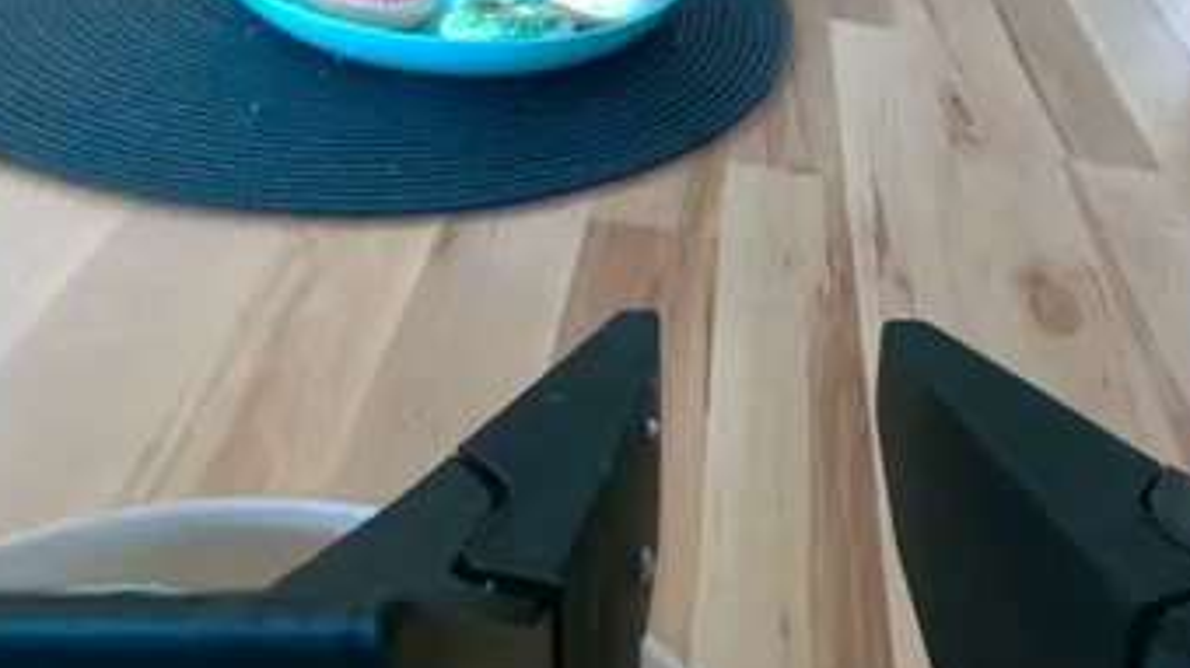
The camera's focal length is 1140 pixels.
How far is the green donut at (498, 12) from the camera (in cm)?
43.9
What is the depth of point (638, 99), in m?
0.445
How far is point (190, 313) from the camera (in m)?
0.310
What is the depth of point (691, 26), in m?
0.508
